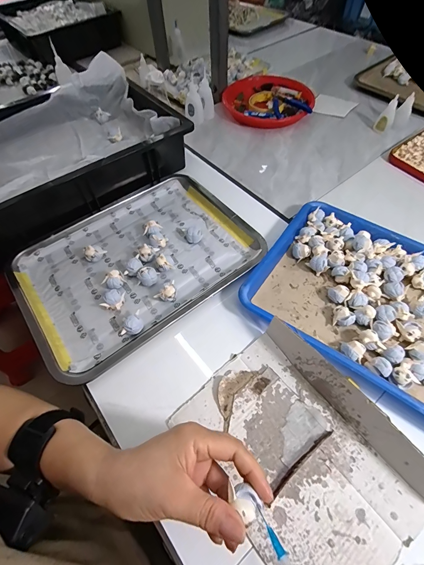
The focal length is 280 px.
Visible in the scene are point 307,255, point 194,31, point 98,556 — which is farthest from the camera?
point 194,31

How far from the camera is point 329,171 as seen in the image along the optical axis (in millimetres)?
542

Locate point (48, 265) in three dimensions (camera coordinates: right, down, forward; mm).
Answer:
(-271, -29, 452)

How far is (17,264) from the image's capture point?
441mm

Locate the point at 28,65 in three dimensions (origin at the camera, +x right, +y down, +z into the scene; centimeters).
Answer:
(-77.1, -91.2, 113.8)

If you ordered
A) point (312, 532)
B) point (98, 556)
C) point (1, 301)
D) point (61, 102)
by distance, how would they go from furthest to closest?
1. point (1, 301)
2. point (61, 102)
3. point (312, 532)
4. point (98, 556)

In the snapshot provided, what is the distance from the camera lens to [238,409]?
0.319 metres

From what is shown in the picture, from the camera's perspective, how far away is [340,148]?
1.900 ft

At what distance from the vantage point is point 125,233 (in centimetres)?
47.4

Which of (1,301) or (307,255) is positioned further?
(1,301)

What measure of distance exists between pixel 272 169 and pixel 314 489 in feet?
1.697

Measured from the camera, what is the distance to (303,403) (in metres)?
0.323

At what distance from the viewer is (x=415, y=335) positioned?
342 mm

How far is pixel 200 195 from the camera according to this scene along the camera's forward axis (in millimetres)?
510

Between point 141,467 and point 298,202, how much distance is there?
1.519 ft

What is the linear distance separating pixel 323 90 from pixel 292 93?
105 millimetres

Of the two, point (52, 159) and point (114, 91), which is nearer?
point (52, 159)

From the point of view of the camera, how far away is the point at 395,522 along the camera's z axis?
0.270m

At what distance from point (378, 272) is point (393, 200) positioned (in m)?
0.194

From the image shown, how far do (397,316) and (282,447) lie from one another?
0.723ft

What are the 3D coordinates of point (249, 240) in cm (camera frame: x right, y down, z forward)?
(5.9, -6.8, 44.3)

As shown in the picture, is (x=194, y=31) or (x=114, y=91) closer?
(x=114, y=91)

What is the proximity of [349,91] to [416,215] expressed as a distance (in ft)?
1.420
